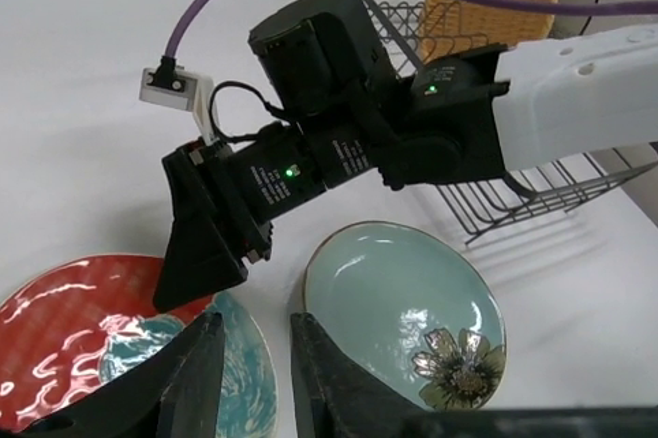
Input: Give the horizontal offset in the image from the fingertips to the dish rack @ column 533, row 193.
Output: right: 24.0 cm
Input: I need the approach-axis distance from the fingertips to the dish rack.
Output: 26.7 cm
